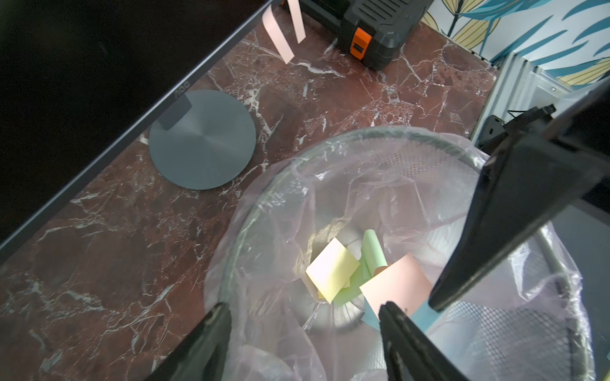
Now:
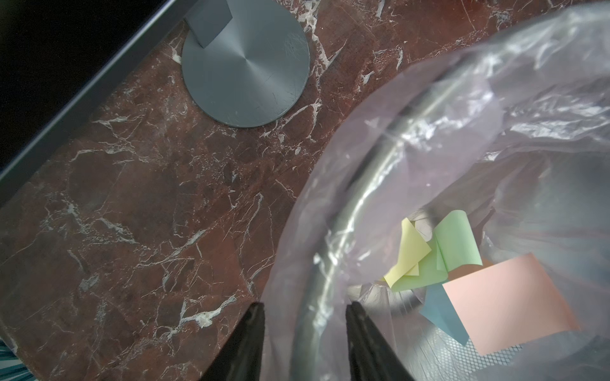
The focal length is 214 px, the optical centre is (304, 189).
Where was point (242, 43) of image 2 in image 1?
[200, 125]
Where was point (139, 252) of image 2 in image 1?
[107, 318]
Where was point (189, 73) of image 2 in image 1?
[155, 152]
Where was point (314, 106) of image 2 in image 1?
[262, 165]
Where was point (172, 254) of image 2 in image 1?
[141, 313]
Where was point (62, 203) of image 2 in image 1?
[26, 283]
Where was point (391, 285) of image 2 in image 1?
[330, 300]
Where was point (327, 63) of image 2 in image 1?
[270, 132]
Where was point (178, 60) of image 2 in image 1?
[145, 142]
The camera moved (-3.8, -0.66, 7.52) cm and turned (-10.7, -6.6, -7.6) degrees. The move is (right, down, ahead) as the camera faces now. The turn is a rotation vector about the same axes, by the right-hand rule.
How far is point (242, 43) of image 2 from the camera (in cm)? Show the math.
Same point in image 1: (200, 125)
Lens distortion: small, but non-square pixels can throw off triangulation
Depth by eye ≈ 33.1 cm
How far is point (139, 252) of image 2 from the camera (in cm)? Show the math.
Same point in image 1: (107, 318)
Lens distortion: small, but non-square pixels can throw off triangulation
Depth by eye ≈ 32.4 cm
